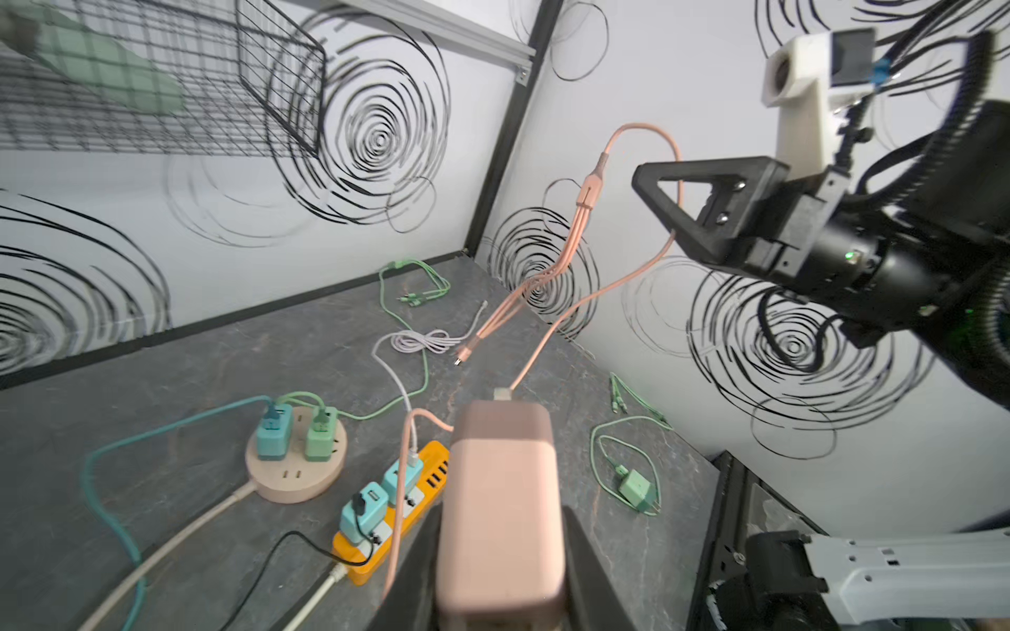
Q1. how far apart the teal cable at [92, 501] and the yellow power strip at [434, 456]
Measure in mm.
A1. 326 mm

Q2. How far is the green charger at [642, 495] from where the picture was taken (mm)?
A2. 529 mm

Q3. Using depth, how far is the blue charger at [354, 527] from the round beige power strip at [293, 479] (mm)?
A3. 103 mm

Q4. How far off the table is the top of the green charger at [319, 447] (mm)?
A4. 88 mm

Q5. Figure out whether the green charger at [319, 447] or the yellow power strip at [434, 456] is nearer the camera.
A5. the green charger

